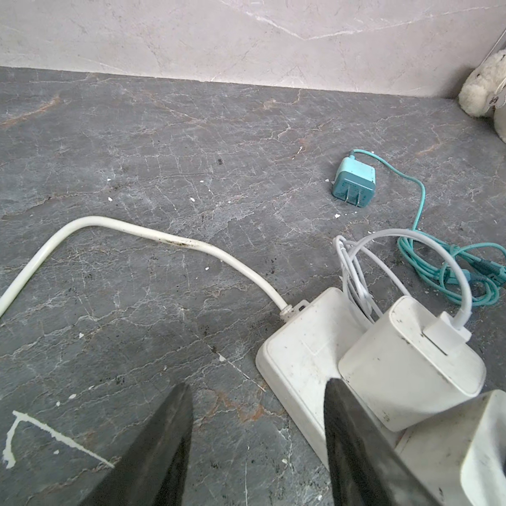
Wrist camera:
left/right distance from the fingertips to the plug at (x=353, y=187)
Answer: 10.6 centimetres to the right
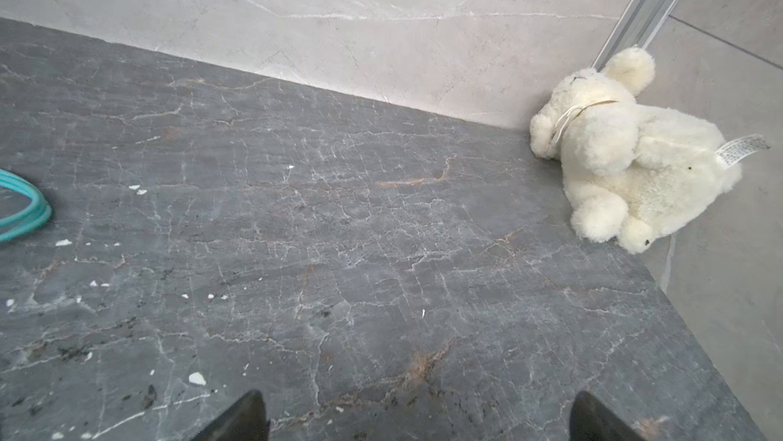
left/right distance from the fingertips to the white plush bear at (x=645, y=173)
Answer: 22.4 centimetres to the right
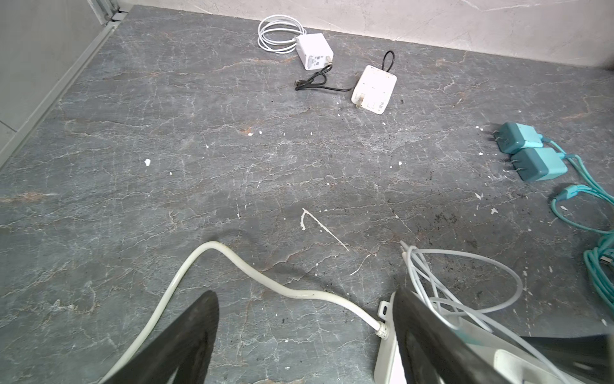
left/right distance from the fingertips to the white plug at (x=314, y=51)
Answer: 1.7 centimetres to the right
